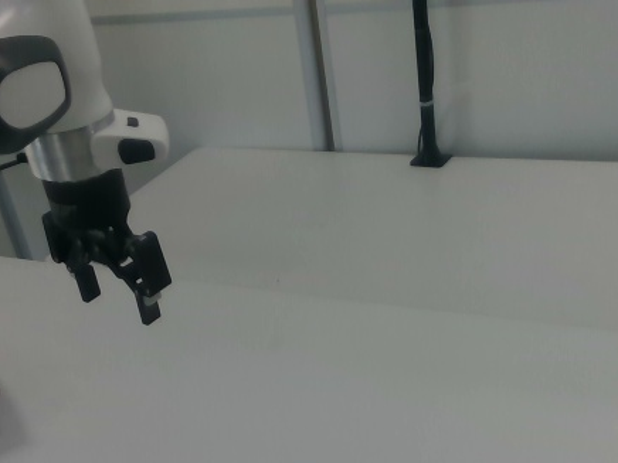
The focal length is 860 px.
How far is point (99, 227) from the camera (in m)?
0.823
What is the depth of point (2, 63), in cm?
66.0
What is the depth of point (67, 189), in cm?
80.0
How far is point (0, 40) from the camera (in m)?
0.670
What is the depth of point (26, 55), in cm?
67.7
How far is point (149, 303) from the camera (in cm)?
87.2
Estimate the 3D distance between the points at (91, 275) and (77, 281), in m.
0.018
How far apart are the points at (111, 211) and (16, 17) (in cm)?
19.7
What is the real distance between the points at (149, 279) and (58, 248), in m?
0.133
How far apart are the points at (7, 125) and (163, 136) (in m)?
0.160
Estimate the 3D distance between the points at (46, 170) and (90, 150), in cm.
4.6
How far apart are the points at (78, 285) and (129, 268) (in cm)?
9.6
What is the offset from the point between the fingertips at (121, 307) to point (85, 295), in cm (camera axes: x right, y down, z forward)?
-4.1, -1.4, 1.2
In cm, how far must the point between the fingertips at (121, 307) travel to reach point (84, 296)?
4.6
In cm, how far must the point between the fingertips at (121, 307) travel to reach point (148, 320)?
5.0
